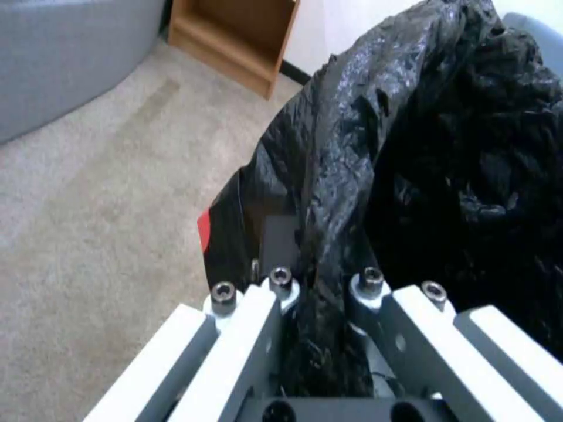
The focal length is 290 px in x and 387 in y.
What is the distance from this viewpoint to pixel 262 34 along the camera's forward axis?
1.226 m

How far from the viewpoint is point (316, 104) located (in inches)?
4.95

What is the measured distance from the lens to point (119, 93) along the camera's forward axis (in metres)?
0.710

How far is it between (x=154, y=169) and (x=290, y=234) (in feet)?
1.864

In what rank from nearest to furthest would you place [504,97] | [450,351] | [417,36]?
[450,351], [417,36], [504,97]

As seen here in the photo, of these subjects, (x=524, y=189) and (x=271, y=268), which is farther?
(x=524, y=189)

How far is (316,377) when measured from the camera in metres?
0.090

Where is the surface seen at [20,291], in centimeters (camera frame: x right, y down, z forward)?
(-34.0, 7.9, 36.5)

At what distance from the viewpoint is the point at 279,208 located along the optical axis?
0.129m

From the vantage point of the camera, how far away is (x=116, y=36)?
25.80 inches

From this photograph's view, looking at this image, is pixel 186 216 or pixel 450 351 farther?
pixel 186 216

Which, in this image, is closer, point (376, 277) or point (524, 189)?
point (376, 277)

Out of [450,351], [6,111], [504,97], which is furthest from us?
[6,111]

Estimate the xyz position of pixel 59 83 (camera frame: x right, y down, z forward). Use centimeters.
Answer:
(-42.9, -18.1, 54.3)

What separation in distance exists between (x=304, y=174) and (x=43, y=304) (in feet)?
1.365

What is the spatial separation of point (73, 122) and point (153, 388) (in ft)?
2.216

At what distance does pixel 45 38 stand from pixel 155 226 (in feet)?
0.982

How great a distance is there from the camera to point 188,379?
0.241 ft

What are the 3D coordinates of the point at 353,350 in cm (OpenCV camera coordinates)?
(2.3, 3.5, 9.6)

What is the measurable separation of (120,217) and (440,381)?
537 millimetres

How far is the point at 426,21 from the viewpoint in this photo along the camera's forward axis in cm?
12.5

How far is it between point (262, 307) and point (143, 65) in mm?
923

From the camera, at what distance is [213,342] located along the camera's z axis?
0.084 m
